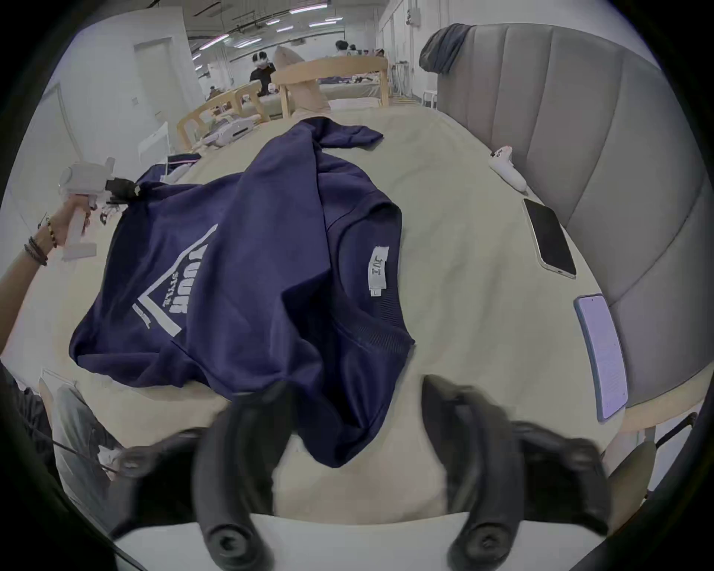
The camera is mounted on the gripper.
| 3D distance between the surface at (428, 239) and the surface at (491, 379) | 16.1 centimetres |
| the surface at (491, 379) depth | 14.4 centimetres |
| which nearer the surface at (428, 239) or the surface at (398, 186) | the surface at (428, 239) |
